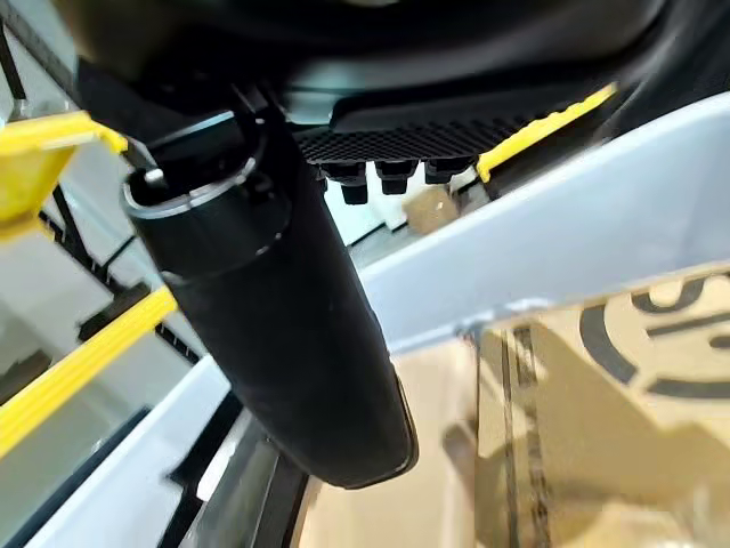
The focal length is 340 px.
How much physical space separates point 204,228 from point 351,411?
0.043 m

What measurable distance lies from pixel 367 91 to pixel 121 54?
30mm

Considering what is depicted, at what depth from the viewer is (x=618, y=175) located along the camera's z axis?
186 mm

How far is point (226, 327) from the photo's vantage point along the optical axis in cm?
5.5

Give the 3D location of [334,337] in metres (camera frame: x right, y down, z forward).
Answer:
(-0.005, 0.009, 0.059)

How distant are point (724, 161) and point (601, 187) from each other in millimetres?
51

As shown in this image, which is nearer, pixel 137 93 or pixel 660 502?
pixel 137 93

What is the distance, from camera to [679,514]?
11.1 cm

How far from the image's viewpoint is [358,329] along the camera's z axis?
0.063 meters

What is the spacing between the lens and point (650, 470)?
0.415ft

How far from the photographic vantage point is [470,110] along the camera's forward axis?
51mm

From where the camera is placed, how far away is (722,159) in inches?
6.47

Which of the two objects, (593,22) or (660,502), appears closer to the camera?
(593,22)

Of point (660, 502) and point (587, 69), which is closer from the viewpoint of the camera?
point (587, 69)

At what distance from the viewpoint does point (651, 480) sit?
0.124 meters

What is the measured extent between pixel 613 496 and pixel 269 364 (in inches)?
5.66

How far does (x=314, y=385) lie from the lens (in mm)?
62

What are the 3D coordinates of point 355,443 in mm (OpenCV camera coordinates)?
(-2, 33, 71)

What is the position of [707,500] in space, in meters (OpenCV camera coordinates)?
(0.111, 0.069, 0.108)

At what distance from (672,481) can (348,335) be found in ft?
0.458

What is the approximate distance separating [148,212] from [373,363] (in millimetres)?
45
